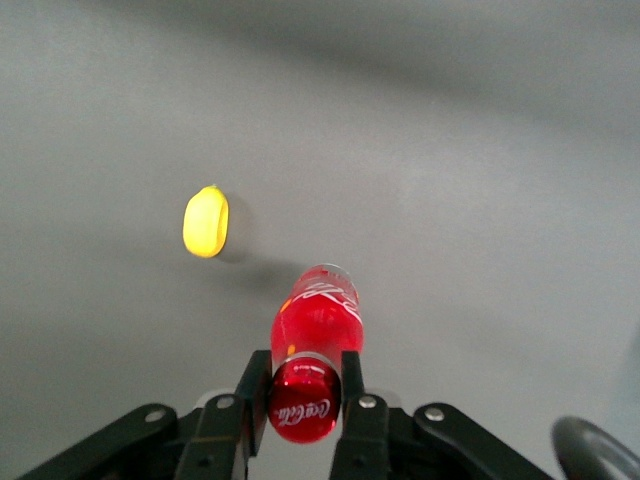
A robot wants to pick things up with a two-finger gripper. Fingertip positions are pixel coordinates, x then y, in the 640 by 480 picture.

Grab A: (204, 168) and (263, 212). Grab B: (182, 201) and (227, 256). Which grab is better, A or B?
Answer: B

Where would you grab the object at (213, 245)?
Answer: [[181, 201], [238, 245]]

